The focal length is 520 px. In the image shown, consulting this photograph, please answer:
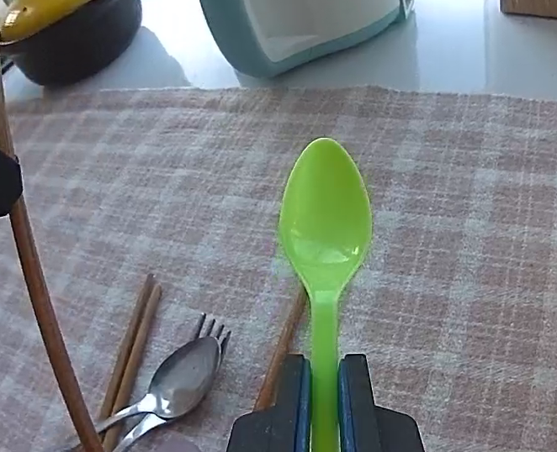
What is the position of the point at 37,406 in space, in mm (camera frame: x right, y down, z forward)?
(-143, 104, 267)

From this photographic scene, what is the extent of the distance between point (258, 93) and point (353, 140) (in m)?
0.098

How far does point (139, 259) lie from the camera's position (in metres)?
0.312

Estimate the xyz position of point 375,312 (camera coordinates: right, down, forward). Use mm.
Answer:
(47, 42, 245)

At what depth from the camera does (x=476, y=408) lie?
202mm

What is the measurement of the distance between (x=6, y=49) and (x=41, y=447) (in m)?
0.384

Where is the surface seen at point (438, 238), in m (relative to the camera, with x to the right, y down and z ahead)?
(0.083, 0.006, 0.261)

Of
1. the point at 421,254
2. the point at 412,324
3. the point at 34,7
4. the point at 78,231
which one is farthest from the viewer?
the point at 34,7

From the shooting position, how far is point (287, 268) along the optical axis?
0.906ft

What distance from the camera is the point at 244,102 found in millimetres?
377

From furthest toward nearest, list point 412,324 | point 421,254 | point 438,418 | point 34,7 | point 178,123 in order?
point 34,7
point 178,123
point 421,254
point 412,324
point 438,418

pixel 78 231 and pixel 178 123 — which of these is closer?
pixel 78 231

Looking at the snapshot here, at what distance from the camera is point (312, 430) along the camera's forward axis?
10.9 cm

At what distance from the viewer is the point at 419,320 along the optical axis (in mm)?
236

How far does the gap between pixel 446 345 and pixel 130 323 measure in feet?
0.559

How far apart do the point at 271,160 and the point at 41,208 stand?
7.42 inches

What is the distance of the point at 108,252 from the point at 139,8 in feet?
1.001

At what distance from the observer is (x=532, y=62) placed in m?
0.328

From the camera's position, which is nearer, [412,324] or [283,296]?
[412,324]

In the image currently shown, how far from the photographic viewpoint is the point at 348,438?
8.8 centimetres

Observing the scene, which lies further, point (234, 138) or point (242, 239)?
point (234, 138)

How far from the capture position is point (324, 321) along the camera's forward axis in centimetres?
12.7

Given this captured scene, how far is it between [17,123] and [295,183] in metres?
0.444
